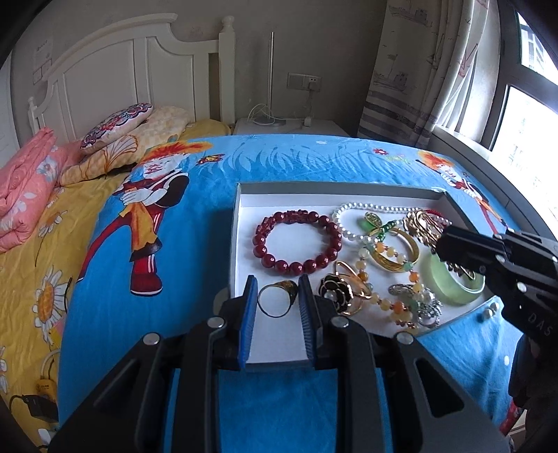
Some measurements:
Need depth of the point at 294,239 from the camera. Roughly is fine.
20 centimeters
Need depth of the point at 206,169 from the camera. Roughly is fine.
29 centimeters
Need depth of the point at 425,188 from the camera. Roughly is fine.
24 centimeters
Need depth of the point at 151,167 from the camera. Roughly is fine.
30 centimeters
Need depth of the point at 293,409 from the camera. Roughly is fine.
10 centimeters
